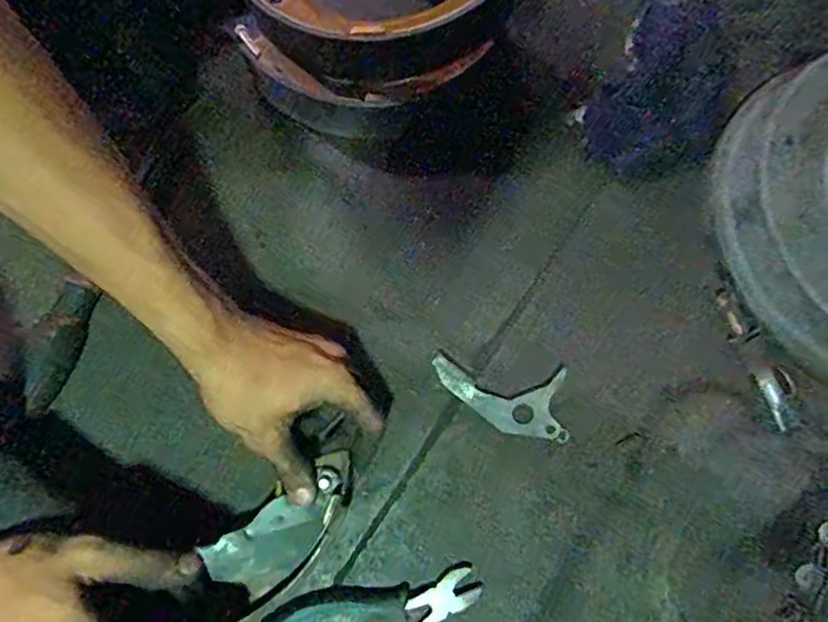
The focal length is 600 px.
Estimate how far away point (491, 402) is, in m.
0.46
